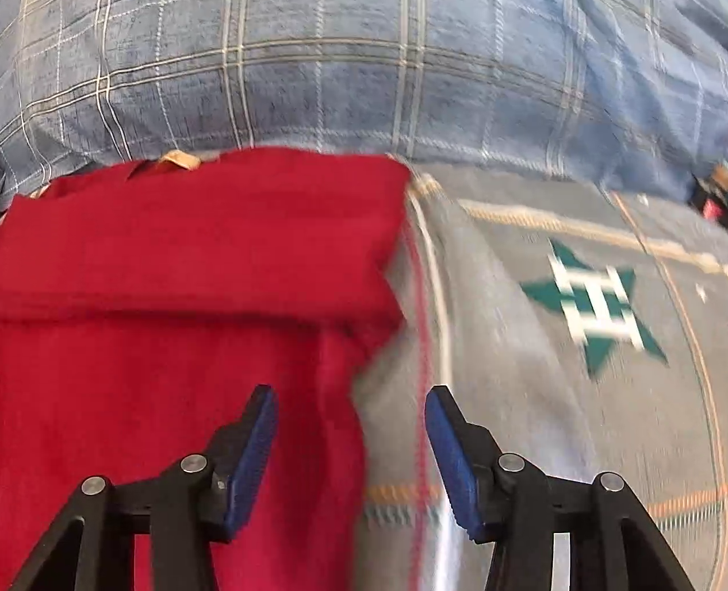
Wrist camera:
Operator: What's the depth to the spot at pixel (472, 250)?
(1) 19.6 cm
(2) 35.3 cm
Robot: (1) 19.6 cm
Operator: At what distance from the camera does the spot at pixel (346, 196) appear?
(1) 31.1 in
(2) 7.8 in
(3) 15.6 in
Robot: (2) 7.8 in
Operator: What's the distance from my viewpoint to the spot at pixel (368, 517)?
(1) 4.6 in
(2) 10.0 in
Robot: (1) 4.6 in
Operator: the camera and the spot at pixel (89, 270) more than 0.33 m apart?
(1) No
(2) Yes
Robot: (1) No
